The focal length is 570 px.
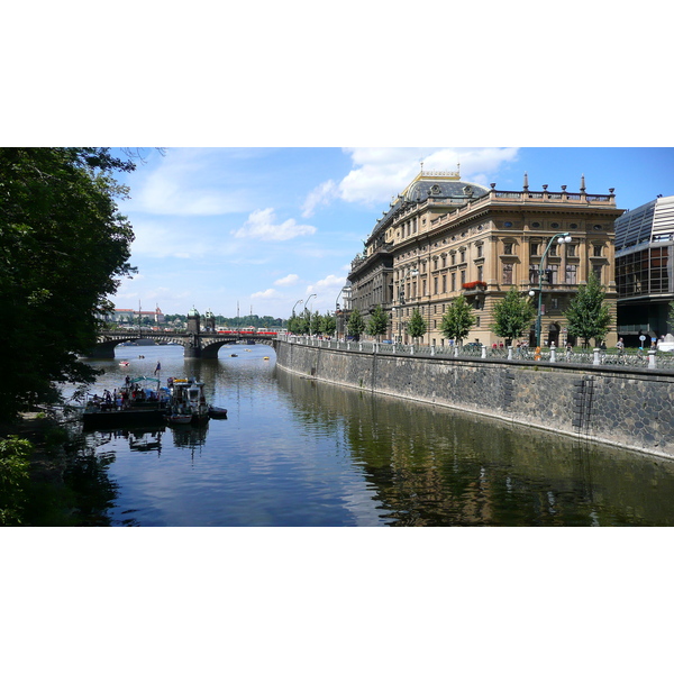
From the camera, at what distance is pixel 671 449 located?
23.8m

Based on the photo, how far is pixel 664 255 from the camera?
6731 centimetres

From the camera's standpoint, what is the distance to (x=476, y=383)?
131ft

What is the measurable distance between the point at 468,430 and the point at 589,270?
3357 centimetres

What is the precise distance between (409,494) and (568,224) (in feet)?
151

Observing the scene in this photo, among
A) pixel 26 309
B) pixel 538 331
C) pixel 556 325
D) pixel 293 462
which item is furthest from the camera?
pixel 556 325

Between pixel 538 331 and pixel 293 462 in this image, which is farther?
pixel 538 331

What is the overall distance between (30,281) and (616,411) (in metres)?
25.1

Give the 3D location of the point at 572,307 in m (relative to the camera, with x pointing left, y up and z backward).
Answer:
(-19.71, 2.49, -48.00)

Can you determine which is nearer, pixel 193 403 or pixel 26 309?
pixel 26 309

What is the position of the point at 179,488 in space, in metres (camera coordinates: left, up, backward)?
(6.33, -6.06, -22.98)

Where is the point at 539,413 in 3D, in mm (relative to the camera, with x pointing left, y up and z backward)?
(-11676, -4431, -33000)

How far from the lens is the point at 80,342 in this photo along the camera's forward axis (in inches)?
920

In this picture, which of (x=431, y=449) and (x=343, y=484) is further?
(x=431, y=449)

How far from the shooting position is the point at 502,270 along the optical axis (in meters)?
59.5

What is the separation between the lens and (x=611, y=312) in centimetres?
5956

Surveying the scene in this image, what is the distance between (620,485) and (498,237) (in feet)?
134

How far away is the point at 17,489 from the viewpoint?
13617 millimetres

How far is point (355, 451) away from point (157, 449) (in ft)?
35.5

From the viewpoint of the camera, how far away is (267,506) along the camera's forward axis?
20266 mm

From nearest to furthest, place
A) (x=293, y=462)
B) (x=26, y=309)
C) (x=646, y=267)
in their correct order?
(x=26, y=309) < (x=293, y=462) < (x=646, y=267)

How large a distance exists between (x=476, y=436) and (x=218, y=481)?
49.9 ft

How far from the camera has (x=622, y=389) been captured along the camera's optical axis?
88.2 feet
